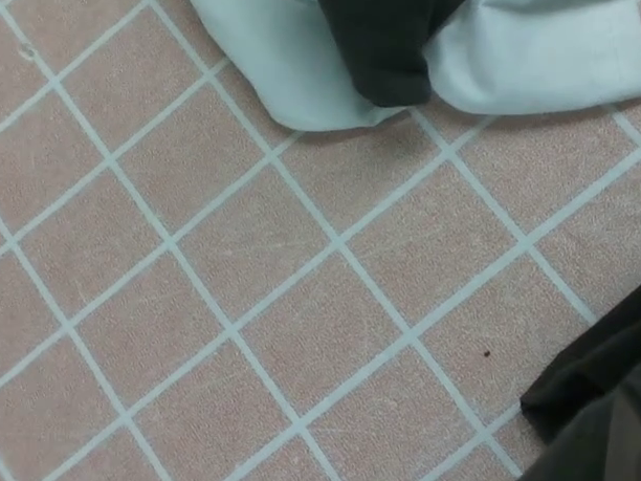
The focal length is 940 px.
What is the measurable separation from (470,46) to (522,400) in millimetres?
113

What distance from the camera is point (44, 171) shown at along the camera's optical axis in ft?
1.161

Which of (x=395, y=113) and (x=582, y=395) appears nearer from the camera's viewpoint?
(x=582, y=395)

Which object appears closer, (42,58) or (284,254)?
(284,254)

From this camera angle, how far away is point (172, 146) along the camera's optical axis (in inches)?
13.43

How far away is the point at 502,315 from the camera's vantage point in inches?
11.88

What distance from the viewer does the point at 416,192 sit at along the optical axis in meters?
0.315

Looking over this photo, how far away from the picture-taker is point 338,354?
314 millimetres

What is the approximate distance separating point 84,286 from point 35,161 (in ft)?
0.171

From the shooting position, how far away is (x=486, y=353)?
301 millimetres

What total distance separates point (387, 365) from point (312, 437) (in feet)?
0.113

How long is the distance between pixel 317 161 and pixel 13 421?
0.470 ft

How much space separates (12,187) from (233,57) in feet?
0.328

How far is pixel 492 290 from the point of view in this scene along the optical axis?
0.304 meters

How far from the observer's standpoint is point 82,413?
33.6 cm

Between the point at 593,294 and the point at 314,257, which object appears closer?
the point at 593,294

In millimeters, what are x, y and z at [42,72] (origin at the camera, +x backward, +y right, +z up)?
(-360, -105, 64)

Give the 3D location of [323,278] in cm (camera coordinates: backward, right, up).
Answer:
(-31.9, 0.1, -1.3)

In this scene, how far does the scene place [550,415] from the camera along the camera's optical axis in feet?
0.943

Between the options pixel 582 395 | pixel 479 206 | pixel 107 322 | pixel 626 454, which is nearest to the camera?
pixel 626 454

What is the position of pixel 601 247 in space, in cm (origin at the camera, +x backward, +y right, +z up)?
(-29.6, 8.8, -0.2)

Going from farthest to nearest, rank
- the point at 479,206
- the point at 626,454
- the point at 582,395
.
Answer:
the point at 479,206 > the point at 582,395 > the point at 626,454
